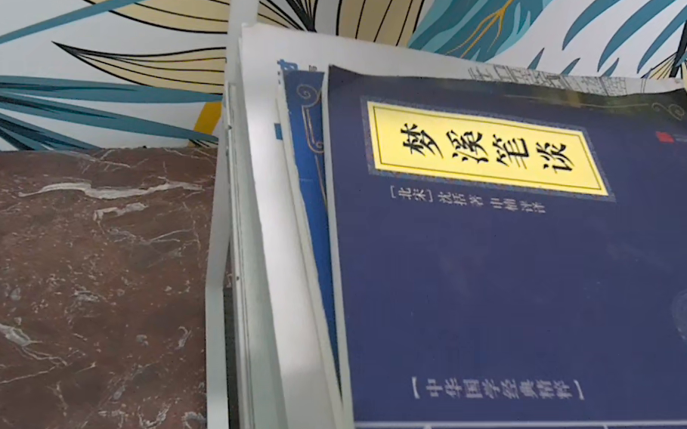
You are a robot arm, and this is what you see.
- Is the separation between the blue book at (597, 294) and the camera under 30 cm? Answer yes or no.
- yes
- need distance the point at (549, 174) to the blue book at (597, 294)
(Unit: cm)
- distance from the point at (549, 174) to the blue book at (597, 294) is roughly 4.7 cm
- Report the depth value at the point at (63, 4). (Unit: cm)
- From the viewpoint of this photo, the point at (63, 4) is 35.3 cm away.
